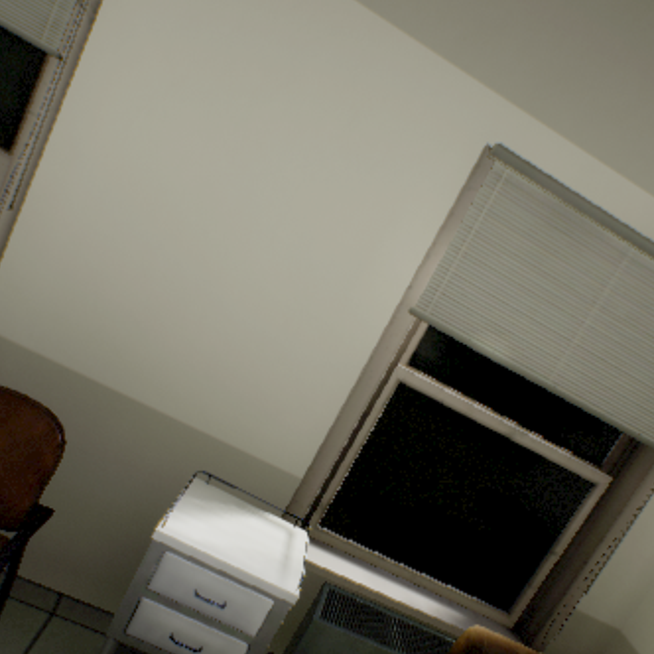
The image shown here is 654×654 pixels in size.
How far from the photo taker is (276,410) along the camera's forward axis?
2478mm

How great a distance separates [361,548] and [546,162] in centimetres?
173

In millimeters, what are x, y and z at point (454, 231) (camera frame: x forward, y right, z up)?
(2391, 474, 328)

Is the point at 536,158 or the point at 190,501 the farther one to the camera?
the point at 536,158

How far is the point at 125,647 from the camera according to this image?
7.27ft

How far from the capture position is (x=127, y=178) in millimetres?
2365

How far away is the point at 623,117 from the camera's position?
2.38 metres

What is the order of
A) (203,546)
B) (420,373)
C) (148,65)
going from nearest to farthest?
(203,546)
(148,65)
(420,373)

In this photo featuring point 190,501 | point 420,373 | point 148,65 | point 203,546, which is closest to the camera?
point 203,546

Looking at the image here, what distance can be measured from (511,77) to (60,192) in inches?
64.2

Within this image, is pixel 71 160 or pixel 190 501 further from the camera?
pixel 71 160

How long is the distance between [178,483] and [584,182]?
194cm

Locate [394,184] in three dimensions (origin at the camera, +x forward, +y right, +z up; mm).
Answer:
(2391, 253, 491)

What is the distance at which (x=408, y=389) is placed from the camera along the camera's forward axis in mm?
2611

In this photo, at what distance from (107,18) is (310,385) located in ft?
4.57

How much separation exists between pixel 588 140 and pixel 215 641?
2.18 meters

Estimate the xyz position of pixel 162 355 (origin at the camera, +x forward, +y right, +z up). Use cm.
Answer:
(244, -62, -13)

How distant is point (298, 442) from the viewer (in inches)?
98.3

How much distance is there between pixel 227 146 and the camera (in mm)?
2361

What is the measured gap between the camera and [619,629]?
8.67ft

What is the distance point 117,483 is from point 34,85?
1.49 metres

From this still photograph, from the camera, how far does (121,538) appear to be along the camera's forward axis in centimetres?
253
